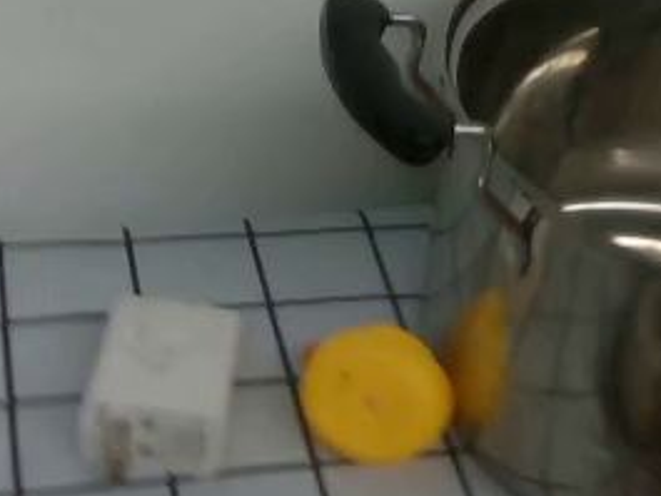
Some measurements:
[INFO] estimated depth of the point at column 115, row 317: 0.521m
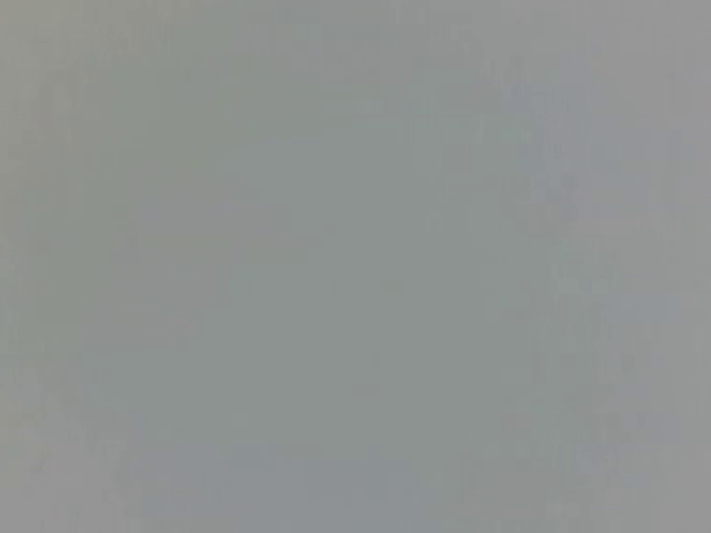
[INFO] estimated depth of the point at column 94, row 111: 0.317m
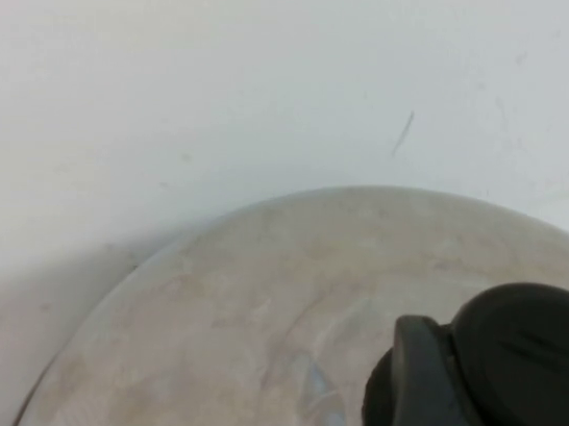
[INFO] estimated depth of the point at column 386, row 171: 0.317m
